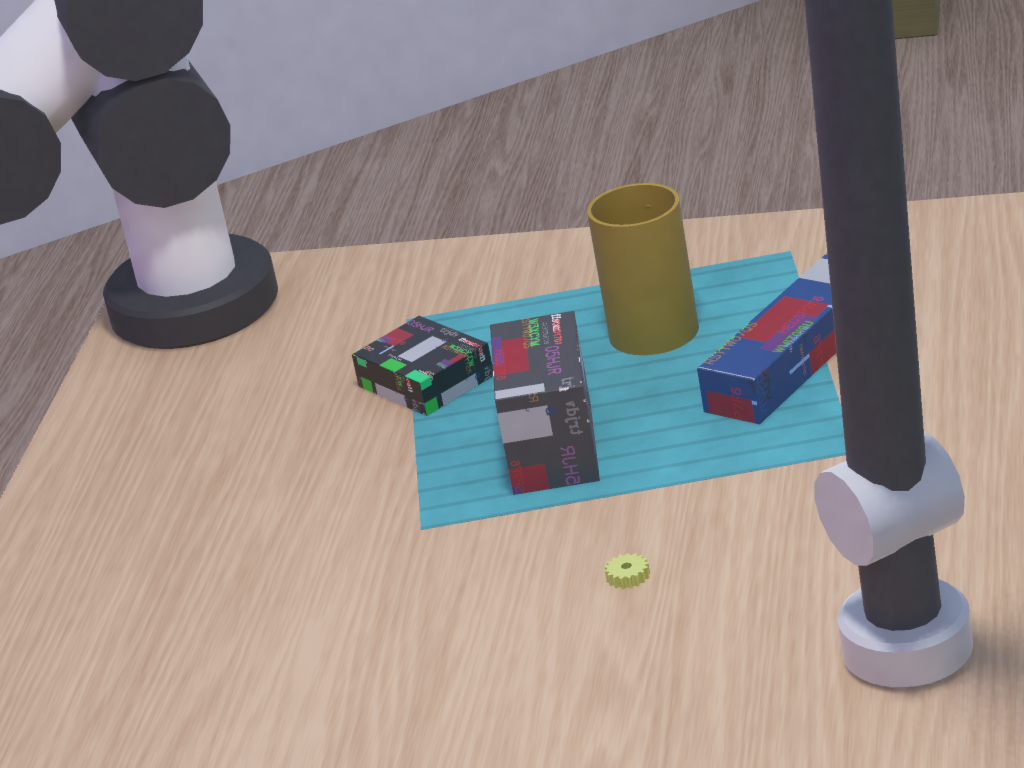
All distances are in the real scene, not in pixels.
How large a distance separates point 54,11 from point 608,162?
2.30m

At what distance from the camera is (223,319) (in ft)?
7.93

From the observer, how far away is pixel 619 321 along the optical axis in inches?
89.76

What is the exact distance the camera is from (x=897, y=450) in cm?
179.0

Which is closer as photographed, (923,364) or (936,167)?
(923,364)

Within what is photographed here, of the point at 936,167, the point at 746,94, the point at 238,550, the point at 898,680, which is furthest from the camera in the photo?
the point at 746,94

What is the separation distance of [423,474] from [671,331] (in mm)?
235

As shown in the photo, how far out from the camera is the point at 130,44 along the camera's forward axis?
2.30m

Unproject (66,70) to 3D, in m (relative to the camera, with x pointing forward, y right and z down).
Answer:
(2.322, -0.350, -0.246)

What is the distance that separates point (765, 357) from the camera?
2173 mm

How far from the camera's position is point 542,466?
212.9cm

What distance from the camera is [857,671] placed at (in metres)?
1.87

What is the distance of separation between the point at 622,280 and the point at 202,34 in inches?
97.03

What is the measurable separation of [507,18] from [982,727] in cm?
312.2

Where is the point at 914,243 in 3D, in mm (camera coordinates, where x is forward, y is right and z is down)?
(2370, 323, -113)

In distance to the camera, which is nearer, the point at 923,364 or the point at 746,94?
the point at 923,364

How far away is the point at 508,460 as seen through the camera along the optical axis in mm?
2125
